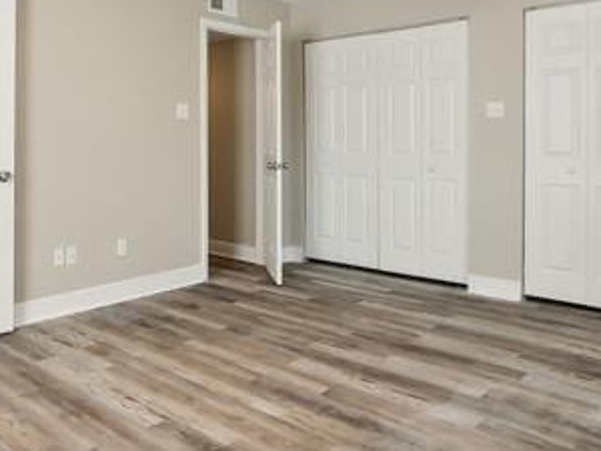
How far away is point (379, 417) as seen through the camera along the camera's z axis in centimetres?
264

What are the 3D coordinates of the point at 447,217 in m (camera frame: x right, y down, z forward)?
(1.14, -0.10, 4.96)

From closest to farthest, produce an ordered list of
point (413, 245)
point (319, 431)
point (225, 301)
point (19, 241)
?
point (319, 431) → point (19, 241) → point (225, 301) → point (413, 245)

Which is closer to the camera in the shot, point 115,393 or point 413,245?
point 115,393

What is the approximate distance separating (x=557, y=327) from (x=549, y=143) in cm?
131

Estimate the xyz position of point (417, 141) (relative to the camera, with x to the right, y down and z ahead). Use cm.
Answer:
(94, -73, 500)

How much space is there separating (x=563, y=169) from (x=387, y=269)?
1.62 m

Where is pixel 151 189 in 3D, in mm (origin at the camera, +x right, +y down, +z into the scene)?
(-1170, -282, 4308)

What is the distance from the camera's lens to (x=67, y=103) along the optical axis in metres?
3.64

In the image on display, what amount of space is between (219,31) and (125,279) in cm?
226

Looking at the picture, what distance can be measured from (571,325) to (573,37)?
197 centimetres

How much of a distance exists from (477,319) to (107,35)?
3.21 metres

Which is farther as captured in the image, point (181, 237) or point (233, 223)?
point (233, 223)

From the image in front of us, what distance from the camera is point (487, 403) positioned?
2.86 m

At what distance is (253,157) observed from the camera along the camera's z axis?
5.64 m

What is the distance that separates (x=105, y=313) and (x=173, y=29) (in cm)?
223

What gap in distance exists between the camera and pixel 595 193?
171 inches

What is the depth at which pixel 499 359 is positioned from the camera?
11.2 feet

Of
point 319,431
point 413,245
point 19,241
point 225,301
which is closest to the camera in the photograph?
point 319,431

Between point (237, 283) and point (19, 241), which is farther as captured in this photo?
point (237, 283)

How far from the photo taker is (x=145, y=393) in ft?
8.81

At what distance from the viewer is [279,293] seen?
4.59 m

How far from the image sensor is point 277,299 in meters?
4.41
